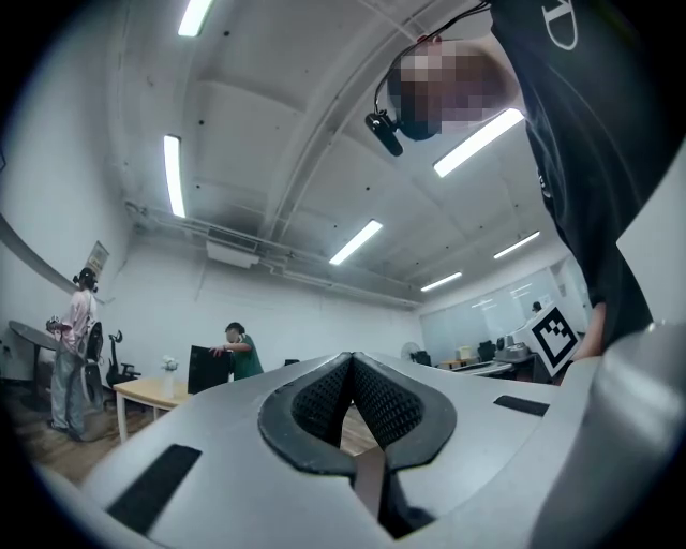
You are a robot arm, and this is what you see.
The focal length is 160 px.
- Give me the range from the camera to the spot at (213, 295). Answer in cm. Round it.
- 250 centimetres
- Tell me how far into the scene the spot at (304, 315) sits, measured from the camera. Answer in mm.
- 3401 millimetres
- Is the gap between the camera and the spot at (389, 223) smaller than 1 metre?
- no
